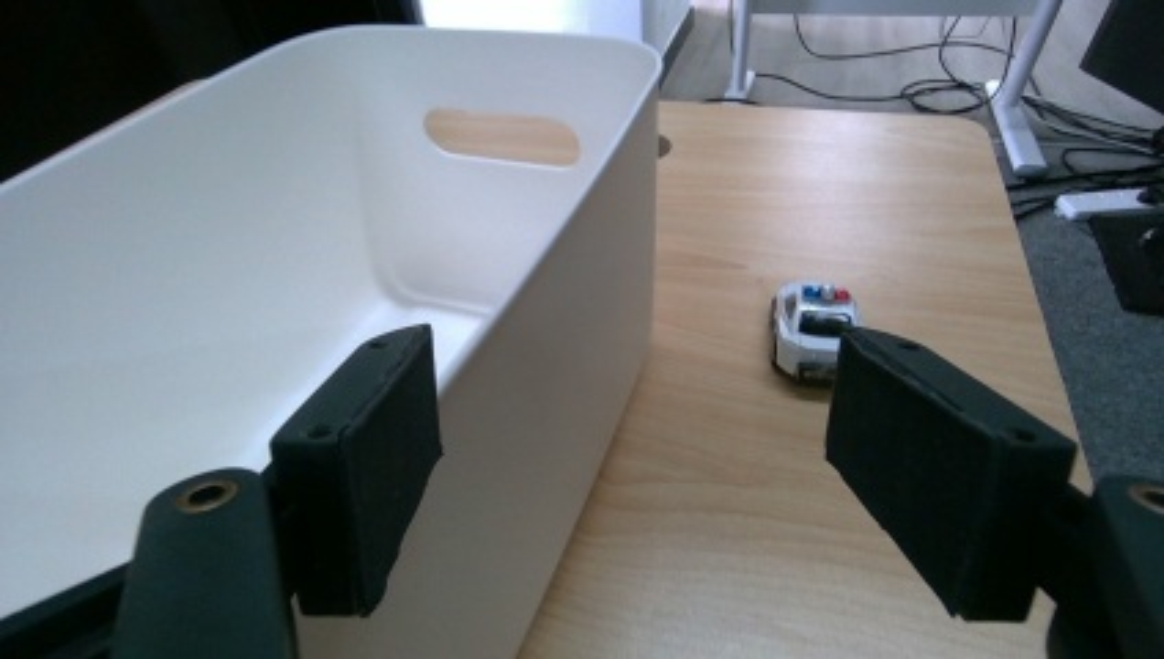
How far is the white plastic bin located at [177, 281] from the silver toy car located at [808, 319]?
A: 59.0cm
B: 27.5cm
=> B
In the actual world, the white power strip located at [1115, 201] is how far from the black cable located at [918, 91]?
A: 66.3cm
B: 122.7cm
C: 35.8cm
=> A
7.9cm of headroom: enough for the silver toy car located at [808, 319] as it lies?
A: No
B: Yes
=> B
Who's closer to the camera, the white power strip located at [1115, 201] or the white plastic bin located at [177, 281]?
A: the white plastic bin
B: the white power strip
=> A
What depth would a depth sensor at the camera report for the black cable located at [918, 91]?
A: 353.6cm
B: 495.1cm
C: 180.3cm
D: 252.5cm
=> C
